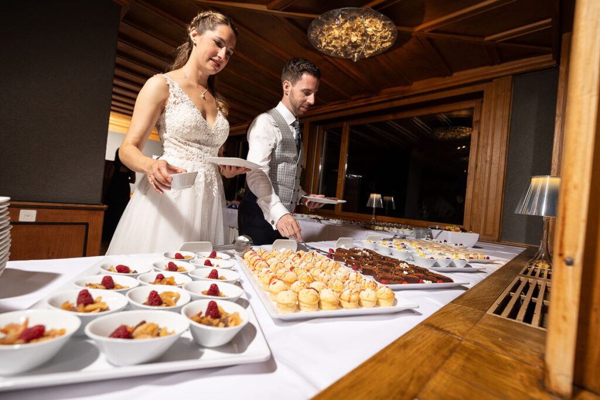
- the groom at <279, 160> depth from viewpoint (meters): 1.60
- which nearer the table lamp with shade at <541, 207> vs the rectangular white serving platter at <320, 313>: rectangular white serving platter
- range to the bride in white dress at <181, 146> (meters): 1.37
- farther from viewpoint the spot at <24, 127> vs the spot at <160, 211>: spot at <24, 127>
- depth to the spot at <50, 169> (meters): 2.16
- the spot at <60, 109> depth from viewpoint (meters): 2.16
